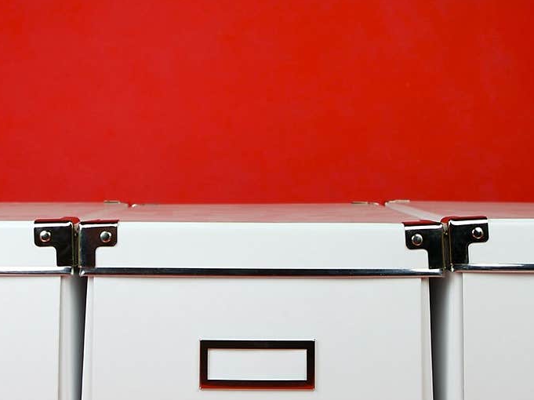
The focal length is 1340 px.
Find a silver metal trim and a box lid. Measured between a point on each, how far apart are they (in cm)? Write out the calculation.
Silver metal trim: at (263, 272), depth ≈ 79.5 cm
Box lid: at (263, 242), depth ≈ 79.7 cm
Gap across the image ≈ 1.7 cm
Depth gap = 79.7 - 79.5 = 0.2 cm
Straight-line distance = √(gap across the image² + depth gap²) = √(1.7² + 0.2²) = 1.7 cm
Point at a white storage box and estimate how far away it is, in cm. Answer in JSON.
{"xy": [259, 342], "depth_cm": 79.2}
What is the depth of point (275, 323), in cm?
79.3
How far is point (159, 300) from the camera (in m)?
0.793
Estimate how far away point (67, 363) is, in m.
0.794
